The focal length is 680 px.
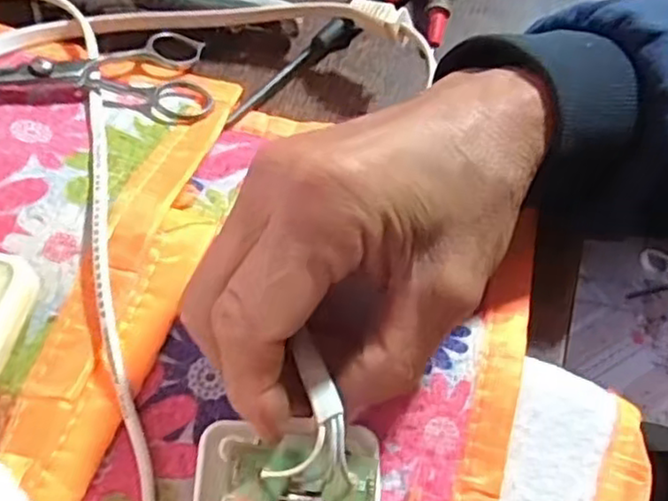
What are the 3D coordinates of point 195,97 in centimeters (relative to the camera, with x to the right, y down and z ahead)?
(-6.5, -7.2, 33.1)

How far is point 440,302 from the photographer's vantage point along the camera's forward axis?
21.1 cm

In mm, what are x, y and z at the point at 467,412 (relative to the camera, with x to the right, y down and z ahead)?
(49, 59, 244)

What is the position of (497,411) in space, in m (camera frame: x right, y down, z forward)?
(0.060, 0.058, 0.244)

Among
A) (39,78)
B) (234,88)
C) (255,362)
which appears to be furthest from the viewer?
(234,88)

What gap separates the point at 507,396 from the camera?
0.808 ft

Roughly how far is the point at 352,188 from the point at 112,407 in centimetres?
12.1

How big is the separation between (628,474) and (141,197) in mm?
211

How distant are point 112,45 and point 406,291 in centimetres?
23.1

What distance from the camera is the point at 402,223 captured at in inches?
7.73

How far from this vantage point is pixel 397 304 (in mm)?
210

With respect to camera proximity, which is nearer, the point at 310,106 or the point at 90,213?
the point at 90,213

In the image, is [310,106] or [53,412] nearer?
[53,412]

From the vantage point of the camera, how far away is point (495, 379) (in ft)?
0.817

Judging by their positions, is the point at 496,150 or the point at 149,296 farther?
the point at 149,296

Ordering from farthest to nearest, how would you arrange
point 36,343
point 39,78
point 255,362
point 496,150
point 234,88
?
point 234,88, point 39,78, point 36,343, point 496,150, point 255,362

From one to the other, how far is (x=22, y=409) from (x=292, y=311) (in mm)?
111

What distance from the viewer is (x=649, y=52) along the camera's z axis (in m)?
0.248

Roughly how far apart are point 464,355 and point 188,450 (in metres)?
0.105

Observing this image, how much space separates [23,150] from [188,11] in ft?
0.371

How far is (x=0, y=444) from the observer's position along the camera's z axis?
0.749 feet

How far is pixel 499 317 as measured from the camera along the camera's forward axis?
0.266m

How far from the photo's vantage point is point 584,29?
0.270 meters
